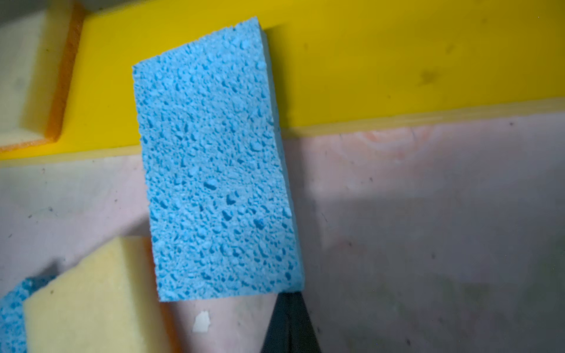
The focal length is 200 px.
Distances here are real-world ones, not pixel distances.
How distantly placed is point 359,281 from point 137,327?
105 mm

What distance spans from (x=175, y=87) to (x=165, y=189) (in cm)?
4.7

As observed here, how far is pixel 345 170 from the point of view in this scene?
10.5 cm

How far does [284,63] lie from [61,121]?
16.3 centimetres

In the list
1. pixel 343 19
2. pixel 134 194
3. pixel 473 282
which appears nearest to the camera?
pixel 473 282

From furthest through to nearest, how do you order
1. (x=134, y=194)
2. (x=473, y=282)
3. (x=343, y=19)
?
(x=134, y=194)
(x=343, y=19)
(x=473, y=282)

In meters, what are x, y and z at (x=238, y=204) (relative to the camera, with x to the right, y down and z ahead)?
(-0.021, 0.008, 0.087)

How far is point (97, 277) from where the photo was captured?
0.337 ft

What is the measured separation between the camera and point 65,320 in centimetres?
10.2

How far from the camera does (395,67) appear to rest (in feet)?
0.316

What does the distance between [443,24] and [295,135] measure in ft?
0.276

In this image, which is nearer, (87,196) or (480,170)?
(480,170)

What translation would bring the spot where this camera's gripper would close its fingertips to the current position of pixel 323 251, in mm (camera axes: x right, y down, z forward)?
(19, -19, 6)

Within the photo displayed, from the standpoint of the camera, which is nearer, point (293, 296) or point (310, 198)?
point (293, 296)

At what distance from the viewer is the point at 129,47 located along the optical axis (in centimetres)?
14.0

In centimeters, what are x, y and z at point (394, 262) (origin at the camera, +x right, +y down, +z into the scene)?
(5.0, 3.4, 9.2)

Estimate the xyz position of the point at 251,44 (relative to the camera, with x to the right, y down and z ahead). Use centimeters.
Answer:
(-1.7, -6.3, 9.5)

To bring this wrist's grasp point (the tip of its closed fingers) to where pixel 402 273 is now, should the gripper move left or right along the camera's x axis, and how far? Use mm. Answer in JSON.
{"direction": "right", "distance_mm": 54}

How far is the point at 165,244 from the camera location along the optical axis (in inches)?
3.61

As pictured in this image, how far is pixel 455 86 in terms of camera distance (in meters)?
0.089

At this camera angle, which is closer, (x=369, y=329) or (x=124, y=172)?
(x=369, y=329)

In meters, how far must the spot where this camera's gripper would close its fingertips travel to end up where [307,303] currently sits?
0.012

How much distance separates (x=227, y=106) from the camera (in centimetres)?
9.4

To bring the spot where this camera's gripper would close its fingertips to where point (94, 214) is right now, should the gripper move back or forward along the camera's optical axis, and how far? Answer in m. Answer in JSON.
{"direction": "forward", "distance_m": 0.044}

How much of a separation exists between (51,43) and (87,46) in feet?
0.060

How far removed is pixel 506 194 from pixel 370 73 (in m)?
0.079

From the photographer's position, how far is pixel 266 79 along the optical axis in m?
0.093
